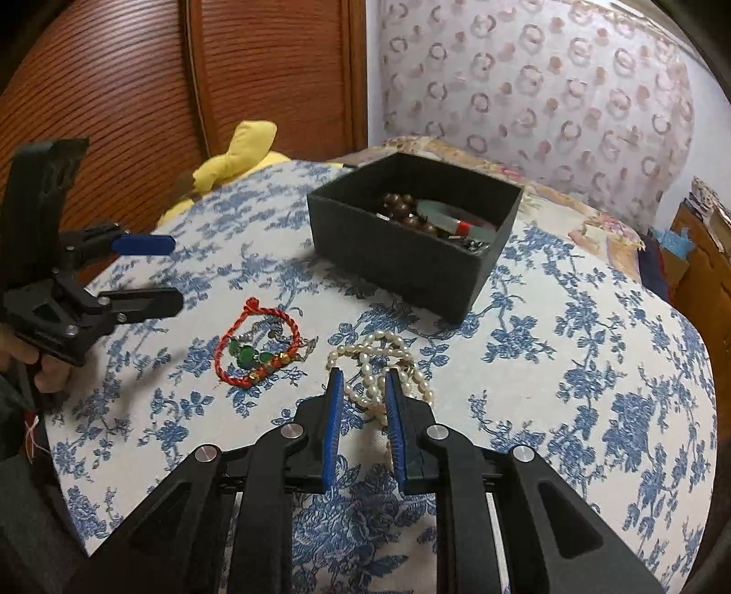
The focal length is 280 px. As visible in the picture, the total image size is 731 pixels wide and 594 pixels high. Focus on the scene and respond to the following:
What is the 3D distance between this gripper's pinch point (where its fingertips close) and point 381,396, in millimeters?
21

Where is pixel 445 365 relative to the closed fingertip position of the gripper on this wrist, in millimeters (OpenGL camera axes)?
(46, 3, -28)

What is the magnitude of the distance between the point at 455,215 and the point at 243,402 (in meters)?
0.232

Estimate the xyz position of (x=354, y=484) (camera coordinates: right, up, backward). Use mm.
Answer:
(-5, -84, -115)

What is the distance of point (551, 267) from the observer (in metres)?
0.213

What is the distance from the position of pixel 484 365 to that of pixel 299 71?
115.2 centimetres

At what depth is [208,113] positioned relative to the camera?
23.41 inches

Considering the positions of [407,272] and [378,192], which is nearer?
[407,272]

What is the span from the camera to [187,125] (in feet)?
1.938

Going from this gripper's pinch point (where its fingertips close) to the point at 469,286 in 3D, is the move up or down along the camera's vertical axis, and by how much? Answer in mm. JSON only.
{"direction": "up", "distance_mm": 49}

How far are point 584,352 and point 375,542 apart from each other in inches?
7.03

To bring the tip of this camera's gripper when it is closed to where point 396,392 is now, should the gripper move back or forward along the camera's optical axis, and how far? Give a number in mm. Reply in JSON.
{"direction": "back", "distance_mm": 26}

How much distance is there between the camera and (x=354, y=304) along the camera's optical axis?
0.190 metres

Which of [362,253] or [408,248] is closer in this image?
[408,248]

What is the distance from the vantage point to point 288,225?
26.5 cm

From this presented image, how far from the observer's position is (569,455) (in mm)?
110

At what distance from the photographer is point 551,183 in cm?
149.3

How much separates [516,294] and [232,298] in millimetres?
216

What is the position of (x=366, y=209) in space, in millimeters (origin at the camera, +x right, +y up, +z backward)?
(2, 91, -248)

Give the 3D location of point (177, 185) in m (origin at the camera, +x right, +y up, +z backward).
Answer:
(-0.406, 0.267, -0.471)

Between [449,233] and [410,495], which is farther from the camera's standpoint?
[449,233]

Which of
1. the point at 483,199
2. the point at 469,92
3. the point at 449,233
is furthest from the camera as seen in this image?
the point at 469,92

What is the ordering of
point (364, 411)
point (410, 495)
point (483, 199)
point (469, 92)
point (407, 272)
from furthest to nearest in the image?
point (469, 92) > point (483, 199) > point (407, 272) > point (364, 411) > point (410, 495)

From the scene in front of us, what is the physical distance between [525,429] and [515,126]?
6.625ft

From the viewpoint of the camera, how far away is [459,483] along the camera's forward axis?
0.057 metres

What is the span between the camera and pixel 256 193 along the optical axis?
0.327 metres

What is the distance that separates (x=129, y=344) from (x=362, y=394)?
194mm
